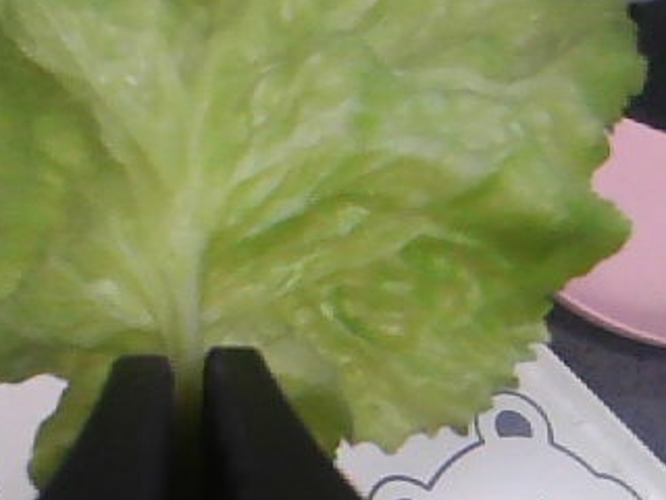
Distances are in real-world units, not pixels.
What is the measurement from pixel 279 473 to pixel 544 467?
406 mm

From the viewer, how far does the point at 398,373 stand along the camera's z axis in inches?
5.90

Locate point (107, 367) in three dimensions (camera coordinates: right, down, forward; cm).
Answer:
(-2.8, 1.5, 12.9)

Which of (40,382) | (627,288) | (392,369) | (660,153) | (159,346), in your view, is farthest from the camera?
(660,153)

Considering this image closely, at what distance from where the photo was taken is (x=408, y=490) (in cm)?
45.4

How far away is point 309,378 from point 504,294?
0.108ft

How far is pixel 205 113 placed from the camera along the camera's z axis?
0.452ft

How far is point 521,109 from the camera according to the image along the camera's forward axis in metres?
0.150

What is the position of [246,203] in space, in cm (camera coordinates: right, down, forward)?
(-1.1, -0.6, 13.4)

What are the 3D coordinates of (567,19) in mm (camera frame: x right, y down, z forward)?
(35, -35, 160)

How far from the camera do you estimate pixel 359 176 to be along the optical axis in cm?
14.0

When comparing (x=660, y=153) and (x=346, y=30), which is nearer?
(x=346, y=30)

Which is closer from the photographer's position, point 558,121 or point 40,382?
point 558,121

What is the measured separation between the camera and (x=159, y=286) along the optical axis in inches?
5.11

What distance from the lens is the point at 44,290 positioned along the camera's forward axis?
0.131 meters

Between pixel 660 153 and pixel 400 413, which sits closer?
pixel 400 413

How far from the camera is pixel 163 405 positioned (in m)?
0.101

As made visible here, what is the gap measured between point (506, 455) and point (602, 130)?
34.4cm

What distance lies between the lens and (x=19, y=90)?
0.150m

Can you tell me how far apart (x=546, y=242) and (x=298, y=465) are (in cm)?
6.9

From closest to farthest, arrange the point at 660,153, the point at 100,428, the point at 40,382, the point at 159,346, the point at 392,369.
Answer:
the point at 100,428 → the point at 159,346 → the point at 392,369 → the point at 40,382 → the point at 660,153

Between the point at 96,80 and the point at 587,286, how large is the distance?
1.395 ft
